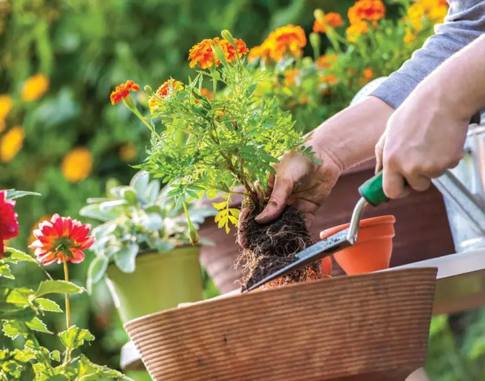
Would you say the terracotta pot @ (366, 245) is wider than 0.2 metres?
Answer: no
How distant is the garden trowel @ (338, 239) from the terracotta pot @ (366, 245)?
Answer: 0.20 metres
Tell me the distance from the camera to the terracotta pot @ (366, 245).
Answer: 1.34 metres
